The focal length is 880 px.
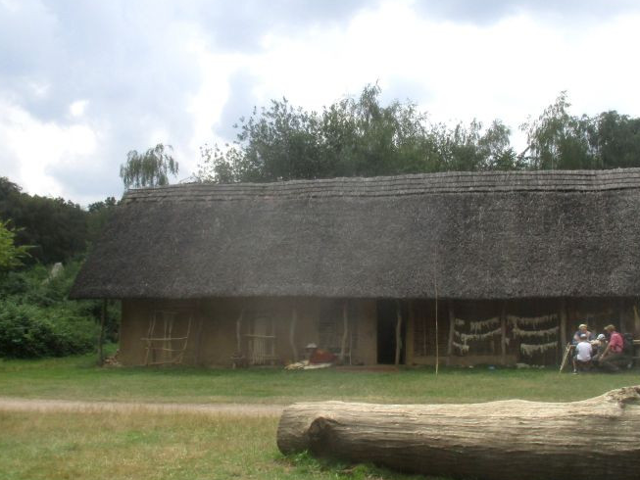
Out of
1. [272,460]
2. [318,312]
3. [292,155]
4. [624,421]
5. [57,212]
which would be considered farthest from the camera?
[57,212]

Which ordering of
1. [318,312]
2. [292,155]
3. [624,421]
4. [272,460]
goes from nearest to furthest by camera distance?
[624,421] → [272,460] → [318,312] → [292,155]

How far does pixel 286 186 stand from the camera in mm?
26173

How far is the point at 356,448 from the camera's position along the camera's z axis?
8470mm

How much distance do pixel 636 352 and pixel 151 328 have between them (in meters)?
12.3

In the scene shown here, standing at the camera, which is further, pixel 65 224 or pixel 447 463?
pixel 65 224

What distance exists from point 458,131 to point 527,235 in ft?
64.5

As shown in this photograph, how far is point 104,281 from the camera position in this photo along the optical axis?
2354 cm

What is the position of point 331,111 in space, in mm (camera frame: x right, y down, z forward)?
(557, -6092, 41696)

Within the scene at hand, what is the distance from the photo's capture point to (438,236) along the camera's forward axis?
22.9 m

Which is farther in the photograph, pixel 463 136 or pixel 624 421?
pixel 463 136

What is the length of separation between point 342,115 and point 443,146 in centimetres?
499

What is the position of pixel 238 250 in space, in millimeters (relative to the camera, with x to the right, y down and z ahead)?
(-2179, 276, 23619)

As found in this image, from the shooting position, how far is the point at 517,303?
2206 cm

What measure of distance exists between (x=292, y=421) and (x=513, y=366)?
1367 cm

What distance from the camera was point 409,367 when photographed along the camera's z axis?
862 inches

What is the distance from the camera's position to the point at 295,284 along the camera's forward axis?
72.1 feet

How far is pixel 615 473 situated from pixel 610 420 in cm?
43

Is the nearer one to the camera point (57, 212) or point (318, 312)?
point (318, 312)

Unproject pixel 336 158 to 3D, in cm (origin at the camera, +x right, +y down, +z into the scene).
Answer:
(74, -363, 3908)

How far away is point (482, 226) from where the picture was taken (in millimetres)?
22997

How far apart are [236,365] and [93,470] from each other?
1426 cm

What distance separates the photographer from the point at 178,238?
24.6m
